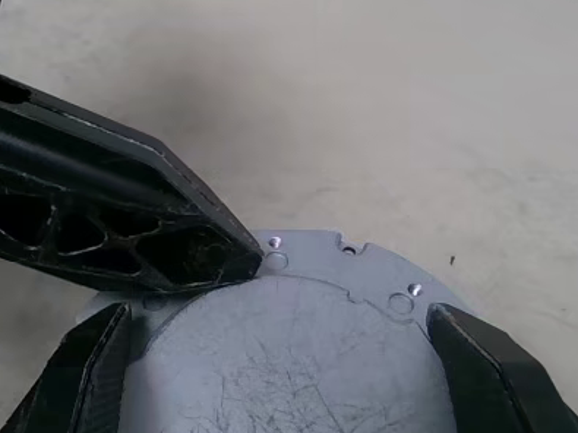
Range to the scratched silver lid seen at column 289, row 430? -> 9.1 centimeters
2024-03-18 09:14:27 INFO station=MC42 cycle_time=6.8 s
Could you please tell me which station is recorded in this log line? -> MC42
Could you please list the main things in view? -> Black gripper parts, a scratched grey round object, a pale surface
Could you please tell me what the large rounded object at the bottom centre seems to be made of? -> It seems to be made of metal.
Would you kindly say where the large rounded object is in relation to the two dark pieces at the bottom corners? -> Between them
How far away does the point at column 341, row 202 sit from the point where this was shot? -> 15.2 centimeters
